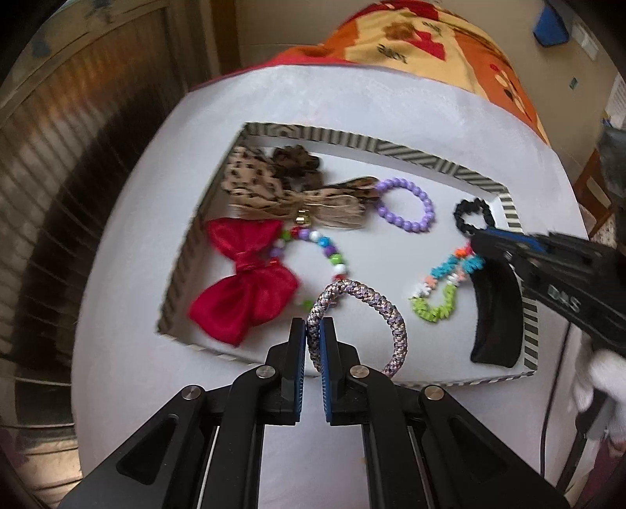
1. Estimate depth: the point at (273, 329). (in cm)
~17.9 cm
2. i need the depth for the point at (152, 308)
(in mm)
~176 mm
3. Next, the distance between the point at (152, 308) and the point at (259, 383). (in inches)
~6.4 in
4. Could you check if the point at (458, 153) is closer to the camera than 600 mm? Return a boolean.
True
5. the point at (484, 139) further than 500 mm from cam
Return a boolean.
False
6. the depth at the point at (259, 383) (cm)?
~7.2 cm
